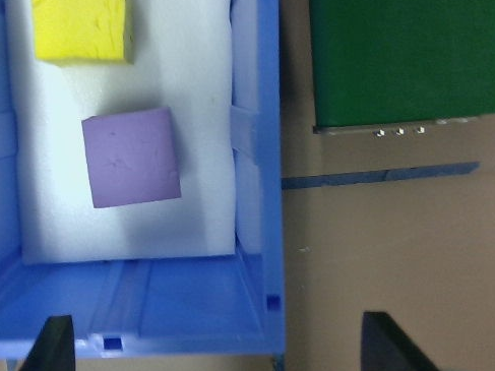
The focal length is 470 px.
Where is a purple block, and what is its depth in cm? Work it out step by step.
Pixel: (128, 145)
Opposite edges: (125, 113), (137, 202)
Size in pixels = √((137 − 125)² + (202 − 113)²) = 90 px
True size ≈ 6.0 cm
Depth = focal length × true size / size in pixels = 470 × 6.0 / 90 = 31.3 cm
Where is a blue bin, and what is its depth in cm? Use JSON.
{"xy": [205, 305], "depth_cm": 31.5}
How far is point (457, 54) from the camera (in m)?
0.321
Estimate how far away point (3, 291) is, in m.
0.340
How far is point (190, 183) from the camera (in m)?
0.372
